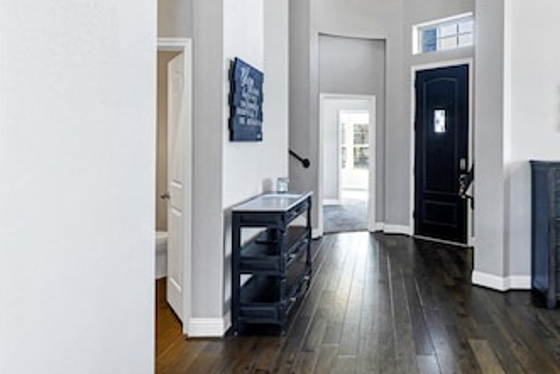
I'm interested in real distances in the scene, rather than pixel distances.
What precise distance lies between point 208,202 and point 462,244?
3.85 m

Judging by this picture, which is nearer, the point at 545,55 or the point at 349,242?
the point at 545,55

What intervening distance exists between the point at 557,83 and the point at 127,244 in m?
3.89

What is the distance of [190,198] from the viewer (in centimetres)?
356

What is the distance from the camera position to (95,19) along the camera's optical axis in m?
1.97

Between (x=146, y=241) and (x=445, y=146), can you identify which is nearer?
(x=146, y=241)

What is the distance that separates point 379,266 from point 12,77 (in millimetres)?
4330

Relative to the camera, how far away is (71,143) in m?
1.85

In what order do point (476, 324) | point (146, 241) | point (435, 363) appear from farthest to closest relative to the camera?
1. point (476, 324)
2. point (435, 363)
3. point (146, 241)

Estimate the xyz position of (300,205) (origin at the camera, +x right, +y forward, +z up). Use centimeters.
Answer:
(20, 404, -15)

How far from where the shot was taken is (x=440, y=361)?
2972 mm

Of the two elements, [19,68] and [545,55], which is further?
[545,55]

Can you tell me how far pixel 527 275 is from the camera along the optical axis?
4257mm

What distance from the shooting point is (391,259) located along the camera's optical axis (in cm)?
553

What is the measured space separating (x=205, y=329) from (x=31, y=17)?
250 cm

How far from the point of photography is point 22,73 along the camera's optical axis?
1.59 m

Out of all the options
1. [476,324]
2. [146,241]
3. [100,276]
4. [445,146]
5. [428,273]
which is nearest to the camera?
[100,276]

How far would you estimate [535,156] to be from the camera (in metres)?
4.17

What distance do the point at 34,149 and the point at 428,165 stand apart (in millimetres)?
5607

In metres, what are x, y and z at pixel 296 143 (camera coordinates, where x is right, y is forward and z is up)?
(0.28, 6.81, 0.63)

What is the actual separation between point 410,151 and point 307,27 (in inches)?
89.6

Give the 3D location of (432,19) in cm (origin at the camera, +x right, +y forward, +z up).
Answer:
(210, 620, 231)

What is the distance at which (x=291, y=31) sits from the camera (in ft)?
21.8
